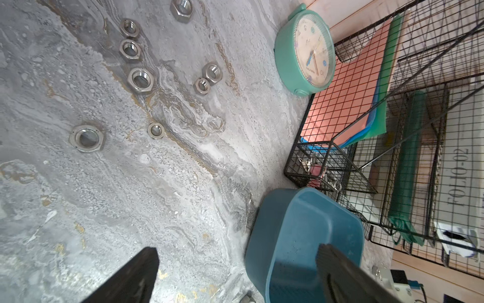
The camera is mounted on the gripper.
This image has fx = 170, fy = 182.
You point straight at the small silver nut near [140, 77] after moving 4.2 in left and 3.0 in up.
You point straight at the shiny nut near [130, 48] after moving 4.5 in left and 4.0 in up.
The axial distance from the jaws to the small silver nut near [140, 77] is 5.4 in.
